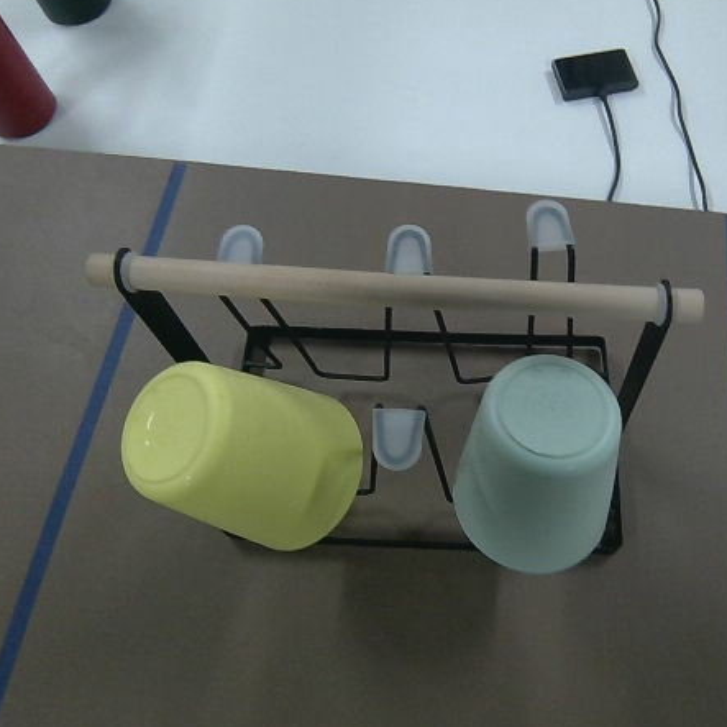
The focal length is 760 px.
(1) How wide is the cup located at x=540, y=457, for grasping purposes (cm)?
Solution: I'd estimate 6.5 cm.
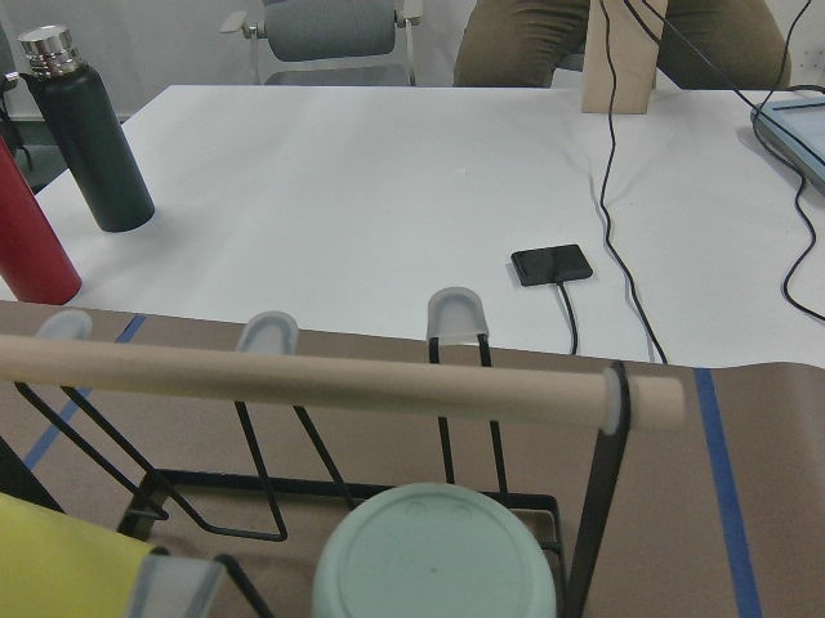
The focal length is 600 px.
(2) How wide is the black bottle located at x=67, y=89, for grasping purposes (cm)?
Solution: I'd estimate 6.9 cm.
